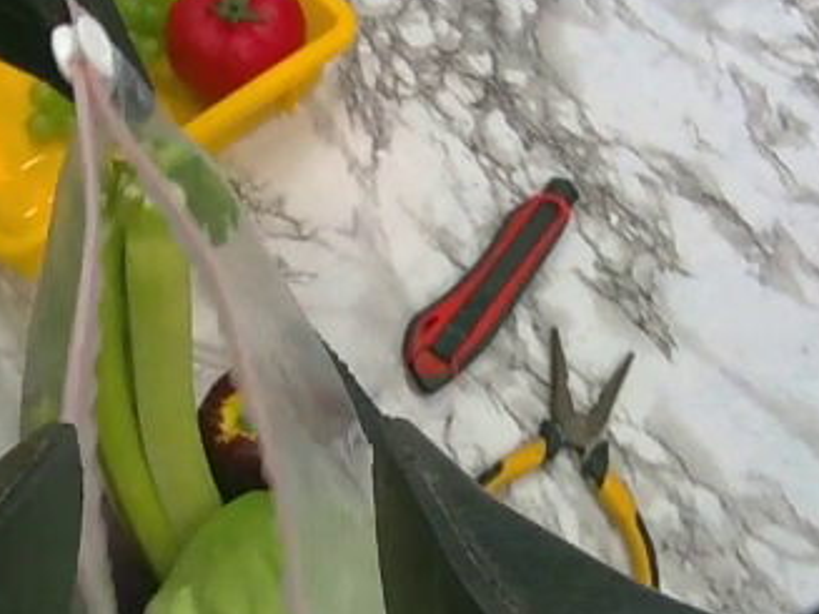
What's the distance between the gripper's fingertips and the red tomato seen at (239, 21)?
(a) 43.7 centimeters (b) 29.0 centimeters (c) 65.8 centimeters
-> (a) 43.7 centimeters
